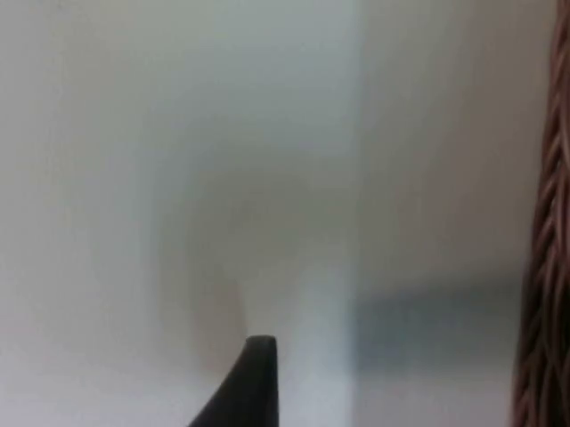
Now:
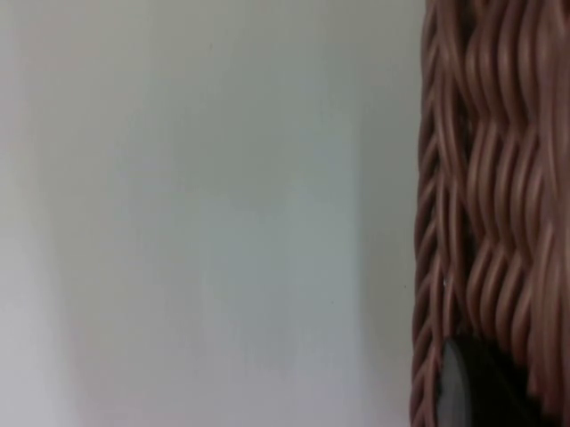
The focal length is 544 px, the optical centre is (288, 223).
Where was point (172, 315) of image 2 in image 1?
out of view
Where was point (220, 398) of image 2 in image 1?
out of view
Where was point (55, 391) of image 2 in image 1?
out of view
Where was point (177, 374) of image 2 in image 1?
out of view
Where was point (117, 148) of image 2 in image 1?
out of view
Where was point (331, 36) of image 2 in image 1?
out of view
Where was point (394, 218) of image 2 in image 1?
out of view
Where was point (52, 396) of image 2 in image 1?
out of view
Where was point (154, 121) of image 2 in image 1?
out of view
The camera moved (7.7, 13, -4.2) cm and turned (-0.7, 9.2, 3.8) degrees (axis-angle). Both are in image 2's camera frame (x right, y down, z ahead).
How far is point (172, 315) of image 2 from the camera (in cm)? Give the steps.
In image 1: out of view, so can't triangulate
Depth by eye ≈ 22.2 cm
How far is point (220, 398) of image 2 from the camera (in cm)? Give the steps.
In image 1: out of view, so can't triangulate
Depth by eye ≈ 23.9 cm
